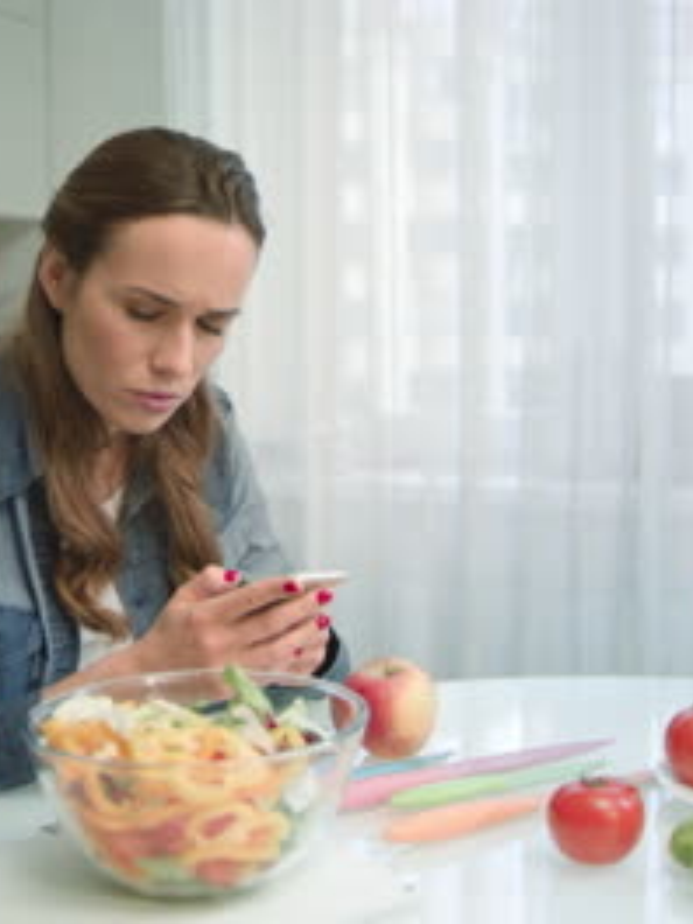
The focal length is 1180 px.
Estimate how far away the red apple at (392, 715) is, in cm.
104.6
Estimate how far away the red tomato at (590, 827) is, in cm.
84.1
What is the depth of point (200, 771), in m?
0.73
